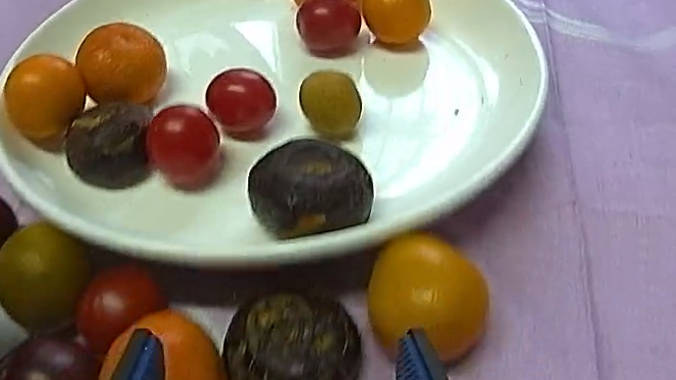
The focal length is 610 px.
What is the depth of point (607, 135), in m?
0.241
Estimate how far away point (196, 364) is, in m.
0.153
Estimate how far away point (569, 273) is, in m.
0.196
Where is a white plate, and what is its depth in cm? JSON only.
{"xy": [450, 114], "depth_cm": 26.2}
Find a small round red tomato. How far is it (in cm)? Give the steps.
Position in the image: (182, 136)
Opposite edges: (183, 105), (183, 187)
Apparent size = 187 - 105 = 82 px
Actual size ≈ 3.3 cm
Distance = focal length · actual size / apparent size = 610 · 3.3 / 82 = 24.5 cm
